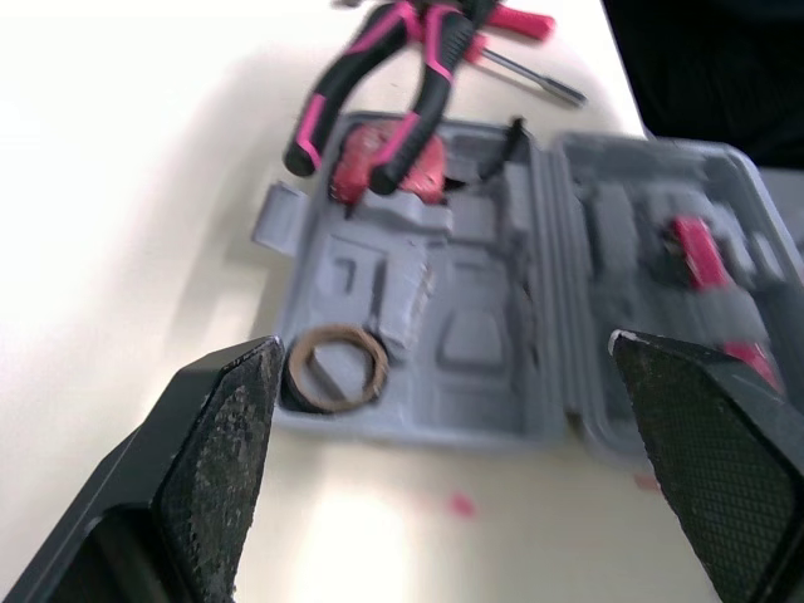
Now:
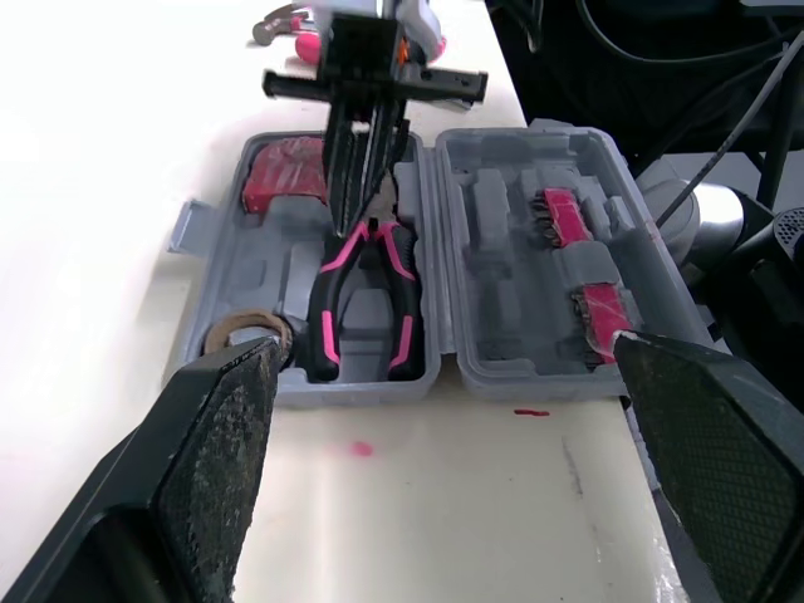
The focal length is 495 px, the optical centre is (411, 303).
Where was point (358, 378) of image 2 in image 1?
[462, 422]
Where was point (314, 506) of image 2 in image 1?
[407, 569]
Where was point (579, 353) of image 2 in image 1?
hidden
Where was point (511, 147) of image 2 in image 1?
[636, 160]
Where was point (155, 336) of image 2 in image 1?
[229, 337]
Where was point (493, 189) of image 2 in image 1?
[616, 209]
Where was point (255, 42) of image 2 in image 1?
[342, 2]
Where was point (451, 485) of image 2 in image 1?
[563, 562]
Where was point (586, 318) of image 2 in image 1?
hidden
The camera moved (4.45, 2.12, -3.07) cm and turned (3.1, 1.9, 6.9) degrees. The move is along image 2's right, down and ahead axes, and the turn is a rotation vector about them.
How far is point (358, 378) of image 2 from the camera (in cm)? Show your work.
In image 1: (462, 422)
Lens distortion: small
With the camera's turn undone = (462, 422) rotated by (-3.1, -1.9, -6.9) degrees = (462, 444)
Shift in x = 462 − 358 = 104 px
Pixels from centre = 462 − 411 = 51 px
Depth = (focal length × move right − pixels from centre × move ahead) ÷ shift = (495 × 4.45 − 51 × (-3.07)) ÷ 104 = (2202.75 − (-156.57)) ÷ 104 = 2359.32 ÷ 104 = 22.7 cm
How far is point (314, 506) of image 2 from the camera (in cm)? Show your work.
In image 1: (407, 569)
Lens distortion: small
With the camera's turn undone = (407, 569) rotated by (-3.1, -1.9, -6.9) degrees = (425, 604)
Shift in x = 425 − 314 = 111 px
Pixels from centre = 425 − 411 = 14 px
Depth = (focal length × move right − pixels from centre × move ahead) ÷ shift = (495 × 4.45 − 14 × (-3.07)) ÷ 111 = (2202.75 − (-42.98)) ÷ 111 = 2245.73 ÷ 111 = 20.2 cm
